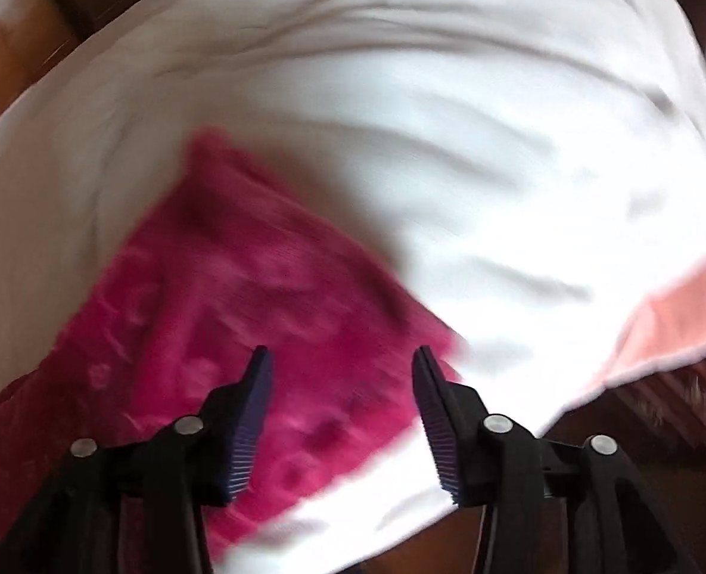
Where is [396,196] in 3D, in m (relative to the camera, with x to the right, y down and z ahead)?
(0.022, -0.046, 0.184)

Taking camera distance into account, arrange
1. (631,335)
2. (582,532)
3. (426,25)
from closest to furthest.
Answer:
(582,532), (426,25), (631,335)

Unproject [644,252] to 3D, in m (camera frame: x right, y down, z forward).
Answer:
(0.236, -0.023, 0.229)

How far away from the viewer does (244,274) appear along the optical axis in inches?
6.73

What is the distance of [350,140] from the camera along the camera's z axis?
0.19 m

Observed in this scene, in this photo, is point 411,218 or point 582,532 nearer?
point 582,532

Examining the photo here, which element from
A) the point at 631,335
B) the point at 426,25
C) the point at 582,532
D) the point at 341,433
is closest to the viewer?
the point at 582,532

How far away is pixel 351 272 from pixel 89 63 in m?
0.60

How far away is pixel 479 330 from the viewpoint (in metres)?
0.19

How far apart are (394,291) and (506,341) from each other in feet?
0.27

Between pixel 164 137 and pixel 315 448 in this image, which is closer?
pixel 315 448

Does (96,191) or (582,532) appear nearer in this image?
(582,532)

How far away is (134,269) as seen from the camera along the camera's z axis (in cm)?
18.6

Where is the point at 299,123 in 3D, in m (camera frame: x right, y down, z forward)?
(-0.031, -0.096, 0.199)

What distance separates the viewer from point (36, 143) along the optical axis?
0.36 metres

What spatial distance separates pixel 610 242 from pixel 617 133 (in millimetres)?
78

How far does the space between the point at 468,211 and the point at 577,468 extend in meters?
0.15

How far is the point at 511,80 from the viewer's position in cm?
18.9

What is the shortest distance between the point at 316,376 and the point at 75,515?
132 millimetres

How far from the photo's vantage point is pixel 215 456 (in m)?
0.07

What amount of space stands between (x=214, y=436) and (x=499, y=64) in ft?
0.80

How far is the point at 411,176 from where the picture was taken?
0.609 ft

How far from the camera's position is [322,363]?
0.17 meters
